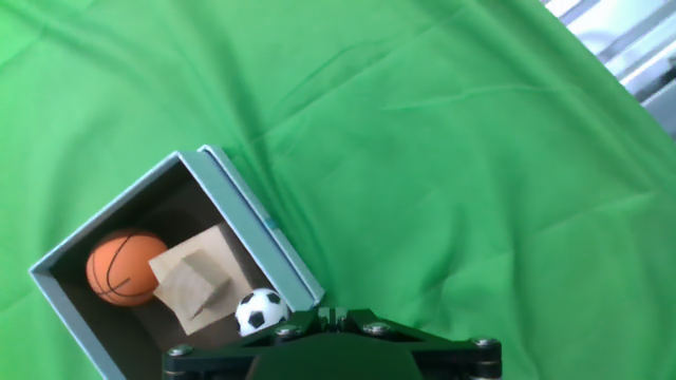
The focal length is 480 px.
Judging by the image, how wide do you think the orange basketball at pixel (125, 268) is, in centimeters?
5.0 cm or so.
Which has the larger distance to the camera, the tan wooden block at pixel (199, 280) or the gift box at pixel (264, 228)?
The gift box is the more distant one.
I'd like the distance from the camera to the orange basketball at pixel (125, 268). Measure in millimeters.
349 mm from the camera.
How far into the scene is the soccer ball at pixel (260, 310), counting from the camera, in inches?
That's 12.1 in.
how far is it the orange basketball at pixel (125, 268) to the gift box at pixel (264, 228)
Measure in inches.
They're about 4.1 in apart.
